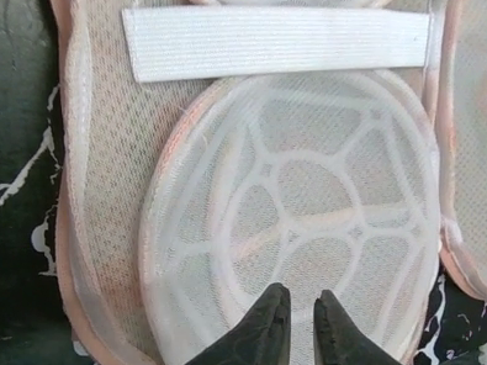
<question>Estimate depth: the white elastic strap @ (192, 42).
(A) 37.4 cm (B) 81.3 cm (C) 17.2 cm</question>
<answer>(C)</answer>
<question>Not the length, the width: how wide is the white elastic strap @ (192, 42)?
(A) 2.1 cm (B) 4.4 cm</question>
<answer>(A)</answer>
